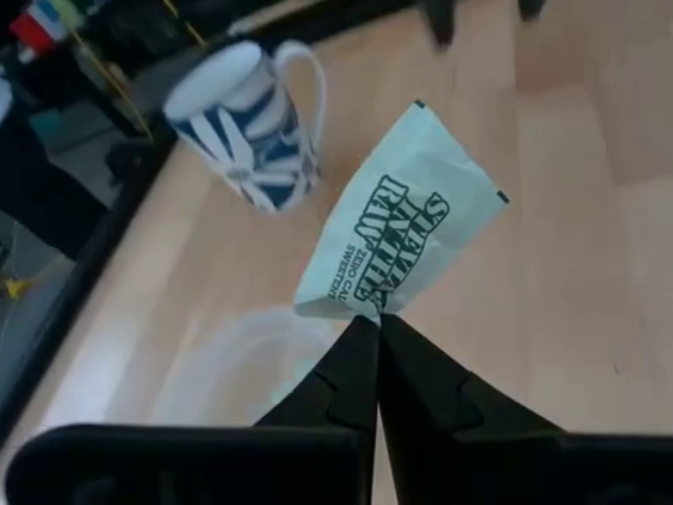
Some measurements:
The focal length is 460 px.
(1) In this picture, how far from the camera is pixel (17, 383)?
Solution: 35.7 cm.
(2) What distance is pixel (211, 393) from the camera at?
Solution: 27.7 cm.
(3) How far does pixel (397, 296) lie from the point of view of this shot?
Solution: 10.9 cm.
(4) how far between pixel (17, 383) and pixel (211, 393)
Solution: 20.2 cm.
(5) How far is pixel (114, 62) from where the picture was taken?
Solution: 319.7 cm.
